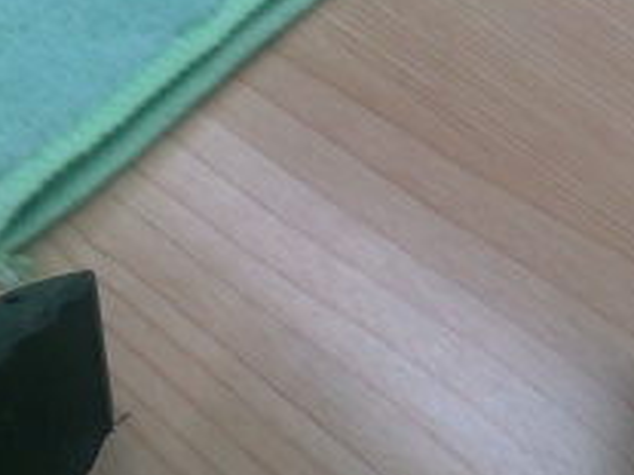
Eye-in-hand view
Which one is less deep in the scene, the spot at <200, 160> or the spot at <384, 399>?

the spot at <384, 399>

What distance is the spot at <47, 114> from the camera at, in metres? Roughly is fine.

0.13 metres

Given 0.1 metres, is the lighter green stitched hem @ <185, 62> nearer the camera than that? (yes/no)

no

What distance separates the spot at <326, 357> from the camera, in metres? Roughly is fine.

0.12 metres

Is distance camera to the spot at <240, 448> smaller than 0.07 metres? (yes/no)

no

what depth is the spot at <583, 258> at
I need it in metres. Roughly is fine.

0.12 metres

